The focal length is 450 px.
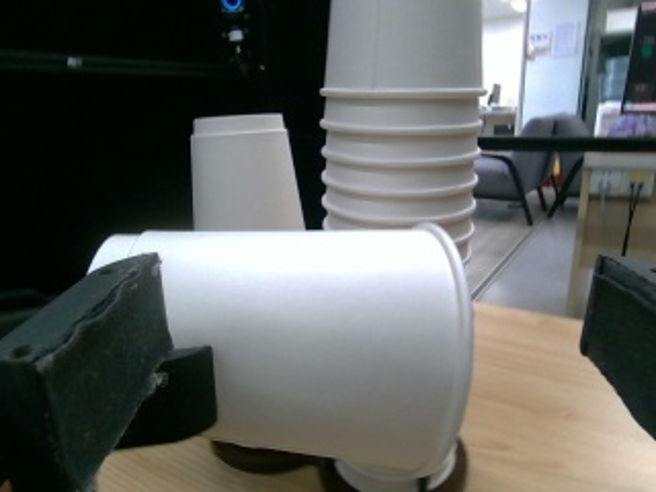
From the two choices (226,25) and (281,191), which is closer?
(281,191)

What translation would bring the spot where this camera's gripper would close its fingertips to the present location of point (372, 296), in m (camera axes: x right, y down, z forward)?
(0.002, 0.008, 0.017)

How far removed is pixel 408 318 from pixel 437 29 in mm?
137

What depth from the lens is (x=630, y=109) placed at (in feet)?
5.175

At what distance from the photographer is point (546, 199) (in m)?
3.744

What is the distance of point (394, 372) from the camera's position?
127 millimetres

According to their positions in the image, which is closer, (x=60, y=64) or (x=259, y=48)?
(x=60, y=64)

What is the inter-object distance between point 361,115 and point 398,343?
12.5cm

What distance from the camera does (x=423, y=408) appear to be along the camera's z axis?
0.423 feet

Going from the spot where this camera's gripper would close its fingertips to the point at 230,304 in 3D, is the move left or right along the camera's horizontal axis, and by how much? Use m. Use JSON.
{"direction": "left", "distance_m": 0.040}

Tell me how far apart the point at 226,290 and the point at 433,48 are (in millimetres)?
141

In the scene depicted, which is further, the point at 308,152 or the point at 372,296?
the point at 308,152

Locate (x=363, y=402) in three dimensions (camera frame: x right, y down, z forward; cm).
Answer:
(1.1, 4.6, 13.0)

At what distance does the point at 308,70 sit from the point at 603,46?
13.049 ft

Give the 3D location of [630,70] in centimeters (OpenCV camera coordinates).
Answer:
(107.2, -62.1, 154.5)

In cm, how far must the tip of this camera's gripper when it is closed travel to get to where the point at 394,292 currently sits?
2.1

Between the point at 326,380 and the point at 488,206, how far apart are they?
4088mm

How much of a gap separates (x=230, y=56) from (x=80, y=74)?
510 millimetres

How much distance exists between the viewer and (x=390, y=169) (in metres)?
0.216

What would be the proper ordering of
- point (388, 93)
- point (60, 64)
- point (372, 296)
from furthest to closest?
point (60, 64) > point (388, 93) > point (372, 296)

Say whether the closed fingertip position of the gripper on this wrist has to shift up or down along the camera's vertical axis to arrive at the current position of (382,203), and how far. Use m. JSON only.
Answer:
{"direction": "up", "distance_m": 0.027}

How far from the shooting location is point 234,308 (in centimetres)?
13.3

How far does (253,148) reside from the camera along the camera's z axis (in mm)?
280

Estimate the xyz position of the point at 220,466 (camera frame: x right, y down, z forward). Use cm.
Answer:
(-8.0, 16.4, 33.2)

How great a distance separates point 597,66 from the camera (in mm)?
4227

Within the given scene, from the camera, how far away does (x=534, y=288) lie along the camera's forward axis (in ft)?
7.250

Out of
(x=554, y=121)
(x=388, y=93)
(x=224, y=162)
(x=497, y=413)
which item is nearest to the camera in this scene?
(x=388, y=93)
